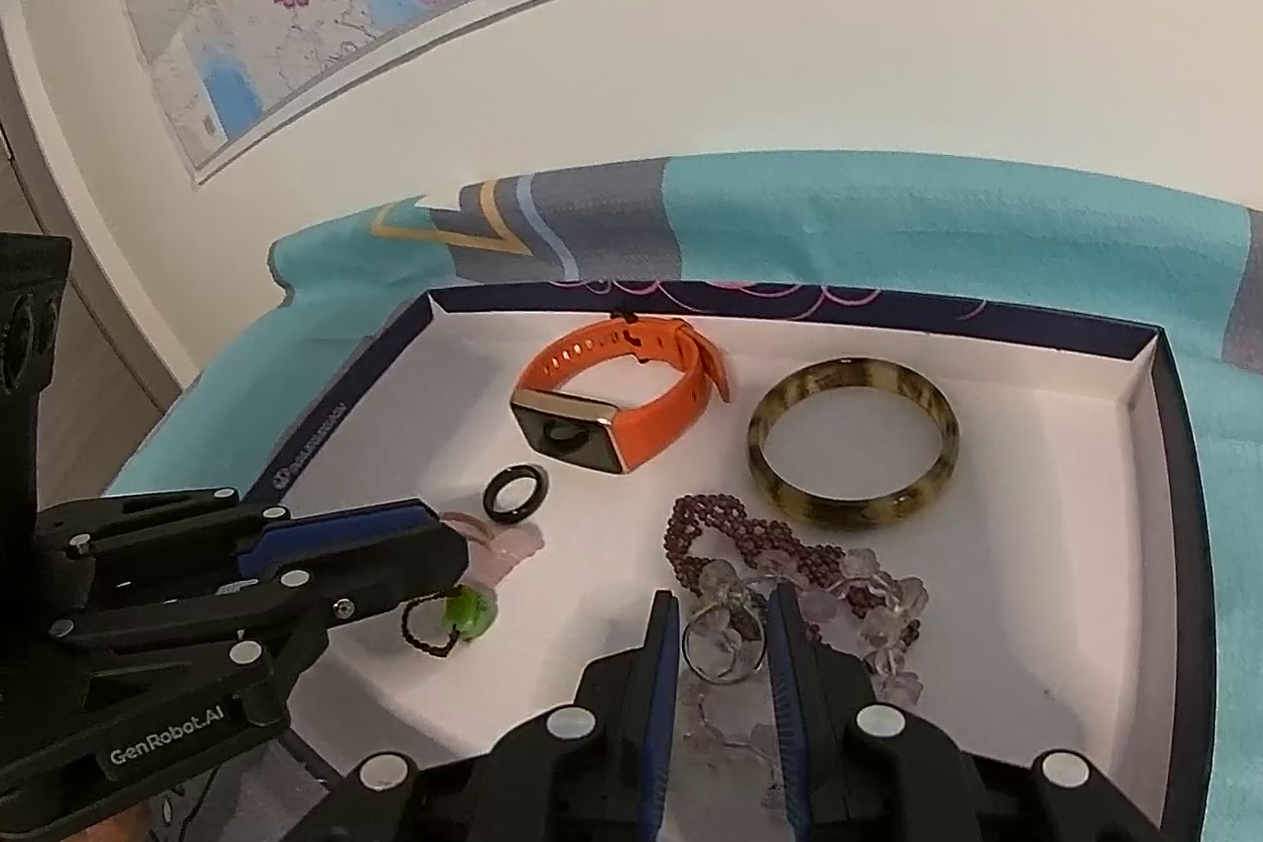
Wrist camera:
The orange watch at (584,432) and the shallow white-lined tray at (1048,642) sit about 14 cm from each other.
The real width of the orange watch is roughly 7 cm.
